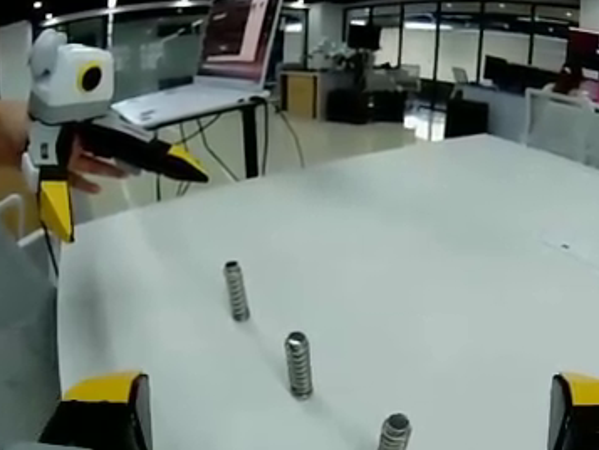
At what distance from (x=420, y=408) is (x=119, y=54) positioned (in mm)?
6118

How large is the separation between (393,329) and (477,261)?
16.5 centimetres

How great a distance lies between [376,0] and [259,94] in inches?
232.47

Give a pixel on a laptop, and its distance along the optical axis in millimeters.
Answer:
(225,47), 736 millimeters

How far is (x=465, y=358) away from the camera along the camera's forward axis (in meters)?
0.254

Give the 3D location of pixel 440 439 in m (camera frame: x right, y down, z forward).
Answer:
(0.090, 0.143, 0.192)

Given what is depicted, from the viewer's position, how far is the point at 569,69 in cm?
200.0

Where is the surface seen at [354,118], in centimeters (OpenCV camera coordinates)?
(84.1, -166.4, 532.6)

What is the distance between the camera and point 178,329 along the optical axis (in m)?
0.306

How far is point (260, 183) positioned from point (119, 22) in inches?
229.97

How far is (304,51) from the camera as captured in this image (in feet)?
18.269

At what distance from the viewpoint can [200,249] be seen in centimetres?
44.0

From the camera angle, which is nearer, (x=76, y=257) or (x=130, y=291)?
(x=130, y=291)

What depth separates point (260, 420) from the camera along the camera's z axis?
21.9 centimetres

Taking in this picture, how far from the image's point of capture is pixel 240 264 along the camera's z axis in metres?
0.405

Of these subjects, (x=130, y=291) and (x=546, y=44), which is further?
(x=546, y=44)

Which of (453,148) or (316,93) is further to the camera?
(316,93)

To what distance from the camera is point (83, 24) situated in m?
4.503
